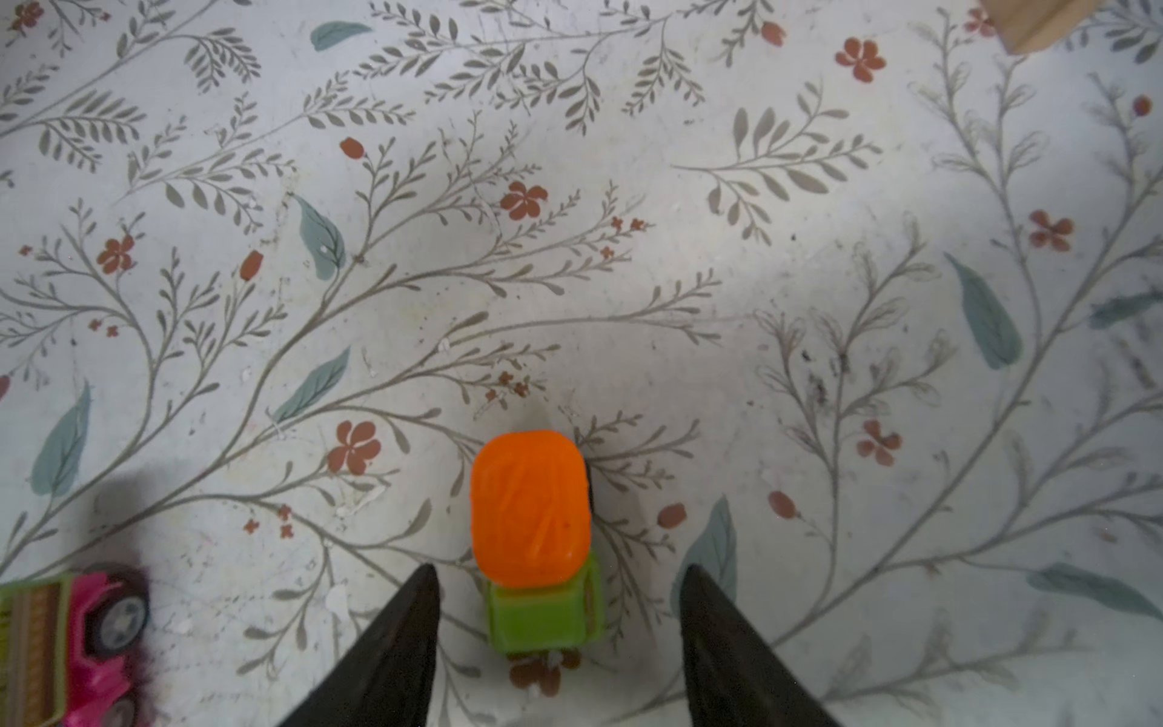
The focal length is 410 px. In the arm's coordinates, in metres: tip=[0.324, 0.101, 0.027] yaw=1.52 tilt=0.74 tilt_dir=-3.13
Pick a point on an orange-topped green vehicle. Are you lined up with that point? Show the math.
Orange-topped green vehicle: pixel (530, 475)
Where the gripper would land if lowered straight down: (555, 586)
Error right in the image ≈ -0.005 m
Error up in the image ≈ 0.024 m
Image right, in the arm's axes = (cos(yaw), sin(yaw)) = (cos(1.52), sin(1.52)) = (0.051, 0.999)
Image up, in the arm's axes = (-sin(yaw), cos(yaw)) = (-0.999, 0.051)
Move = error right × image right + error up × image up = -0.005 × (0.051, 0.999) + 0.024 × (-0.999, 0.051) = (-0.024, -0.004) m
New position = tip + move = (0.324, 0.101) + (-0.024, -0.004) = (0.300, 0.097) m
Length of the move = √((-0.024)² + (-0.004)²) = 0.024 m
Lined up (within 0.02 m)? 0.024 ≥ 0.02, so no
